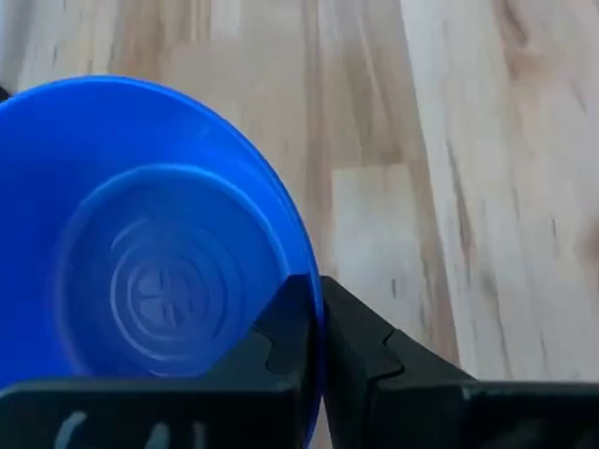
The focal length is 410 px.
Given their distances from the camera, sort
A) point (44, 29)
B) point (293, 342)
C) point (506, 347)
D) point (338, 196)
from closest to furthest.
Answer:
1. point (293, 342)
2. point (506, 347)
3. point (338, 196)
4. point (44, 29)

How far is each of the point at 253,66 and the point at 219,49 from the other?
0.077 ft

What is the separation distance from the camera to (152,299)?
127 millimetres

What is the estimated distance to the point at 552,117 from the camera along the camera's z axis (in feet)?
0.58

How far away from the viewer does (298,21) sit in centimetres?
21.1

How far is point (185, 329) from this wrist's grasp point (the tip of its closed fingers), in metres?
0.05

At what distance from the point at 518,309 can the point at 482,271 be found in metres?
0.02

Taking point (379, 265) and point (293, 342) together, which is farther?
point (379, 265)

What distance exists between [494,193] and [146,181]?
13.6 centimetres

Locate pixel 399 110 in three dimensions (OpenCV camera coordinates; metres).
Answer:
(0.046, -0.052, 0.188)

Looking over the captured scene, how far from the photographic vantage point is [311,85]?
197 mm

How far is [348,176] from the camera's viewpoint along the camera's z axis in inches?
7.10

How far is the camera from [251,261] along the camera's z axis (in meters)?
0.12

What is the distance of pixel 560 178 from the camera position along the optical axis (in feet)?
0.56

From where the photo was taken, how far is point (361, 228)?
17.2 centimetres

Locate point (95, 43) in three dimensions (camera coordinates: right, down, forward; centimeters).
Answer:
(-11.6, -10.3, 22.4)

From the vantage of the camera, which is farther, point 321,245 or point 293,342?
point 321,245

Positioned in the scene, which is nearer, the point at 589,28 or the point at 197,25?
the point at 589,28

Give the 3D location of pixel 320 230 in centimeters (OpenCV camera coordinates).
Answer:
(0.9, 0.2, 17.4)

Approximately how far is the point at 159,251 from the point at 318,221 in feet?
0.24

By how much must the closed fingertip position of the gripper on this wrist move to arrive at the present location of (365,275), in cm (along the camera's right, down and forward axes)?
(2.2, 0.0, 5.6)

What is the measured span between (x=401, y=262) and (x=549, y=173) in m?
0.07

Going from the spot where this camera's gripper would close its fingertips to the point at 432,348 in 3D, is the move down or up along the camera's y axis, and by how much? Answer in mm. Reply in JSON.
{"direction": "down", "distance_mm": 26}

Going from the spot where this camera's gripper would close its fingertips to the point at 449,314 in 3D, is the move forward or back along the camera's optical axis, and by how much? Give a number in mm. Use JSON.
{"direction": "forward", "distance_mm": 48}

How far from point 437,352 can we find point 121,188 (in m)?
0.13

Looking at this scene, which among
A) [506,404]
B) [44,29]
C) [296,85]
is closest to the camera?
[506,404]

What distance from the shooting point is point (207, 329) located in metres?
0.12
